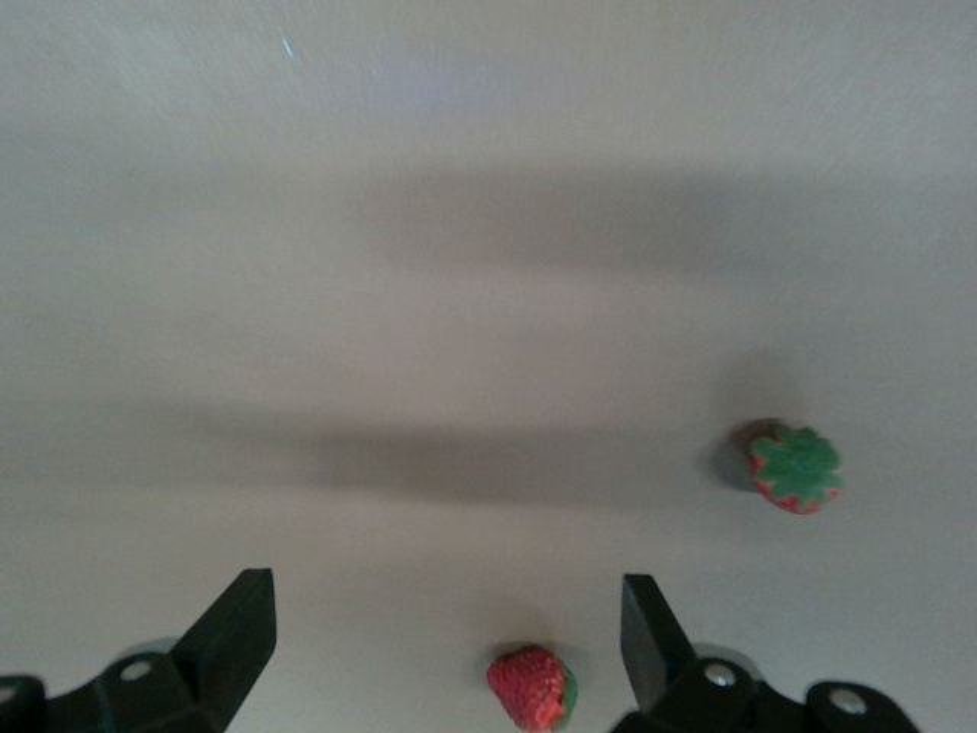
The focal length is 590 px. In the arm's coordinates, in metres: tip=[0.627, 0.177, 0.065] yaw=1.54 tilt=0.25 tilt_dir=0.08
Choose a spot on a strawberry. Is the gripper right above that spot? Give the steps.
Strawberry: pixel (535, 686)
Where the gripper would land: (457, 458)
Offset right in the picture ~ 0.030 m
Offset up in the picture ~ -0.102 m
Picture right, in the arm's axes = (cos(yaw), sin(yaw)) = (cos(1.54), sin(1.54)) = (0.031, 1.000)
Picture up, in the arm's axes = (-sin(yaw), cos(yaw)) = (-1.000, 0.031)
Move = offset right * picture right + offset up * picture up = 0.030 * (0.031, 1.000) + (-0.102) * (-1.000, 0.031) = (0.103, 0.027) m
New position = tip + move = (0.627, 0.177) + (0.103, 0.027) = (0.730, 0.204) m
Distance to move = sqrt(0.103**2 + 0.027**2) = 0.106 m
Lined up (within 0.02 m)? 0.106 >= 0.02, so no
